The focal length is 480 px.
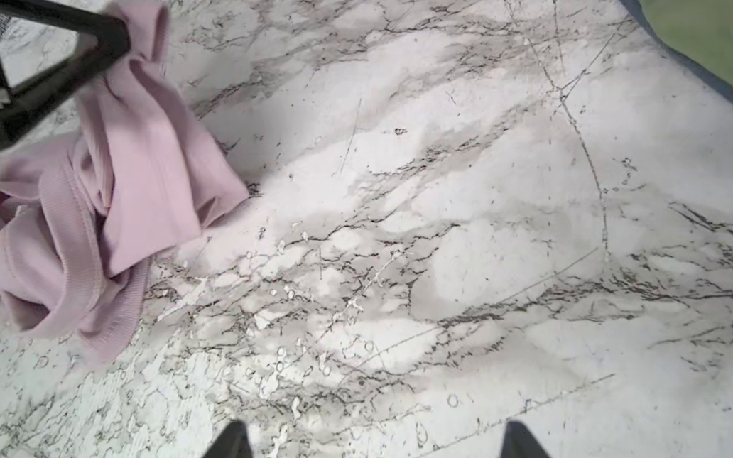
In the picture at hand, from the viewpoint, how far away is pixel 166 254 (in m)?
0.371

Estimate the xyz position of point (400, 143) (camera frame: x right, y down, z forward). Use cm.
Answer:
(2.2, -5.3, 30.4)

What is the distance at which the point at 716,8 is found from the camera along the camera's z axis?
0.599ft

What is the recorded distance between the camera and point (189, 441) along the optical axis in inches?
12.19

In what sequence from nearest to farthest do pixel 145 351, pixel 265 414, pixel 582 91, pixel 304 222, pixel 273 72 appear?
pixel 582 91 → pixel 265 414 → pixel 304 222 → pixel 145 351 → pixel 273 72

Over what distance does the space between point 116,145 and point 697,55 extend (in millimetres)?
298

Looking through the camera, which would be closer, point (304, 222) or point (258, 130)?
point (304, 222)

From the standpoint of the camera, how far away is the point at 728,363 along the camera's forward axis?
7.79 inches

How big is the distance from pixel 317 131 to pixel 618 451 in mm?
247

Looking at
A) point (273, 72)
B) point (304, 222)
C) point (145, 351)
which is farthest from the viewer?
point (273, 72)

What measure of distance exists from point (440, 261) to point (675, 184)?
0.121 m

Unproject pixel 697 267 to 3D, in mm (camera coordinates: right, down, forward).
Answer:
(148, 15, 211)

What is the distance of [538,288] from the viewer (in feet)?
0.788

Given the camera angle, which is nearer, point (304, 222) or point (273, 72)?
point (304, 222)

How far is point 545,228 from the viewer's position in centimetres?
24.7

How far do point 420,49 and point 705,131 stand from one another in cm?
17.6

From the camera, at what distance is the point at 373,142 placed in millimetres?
314

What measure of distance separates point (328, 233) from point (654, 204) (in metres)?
0.184

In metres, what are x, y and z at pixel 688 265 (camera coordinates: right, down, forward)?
(0.145, 0.014, 0.213)

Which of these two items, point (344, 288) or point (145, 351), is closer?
point (344, 288)

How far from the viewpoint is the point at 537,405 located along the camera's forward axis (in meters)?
0.226

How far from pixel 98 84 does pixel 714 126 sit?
0.314 m

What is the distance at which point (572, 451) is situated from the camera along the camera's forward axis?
0.706ft
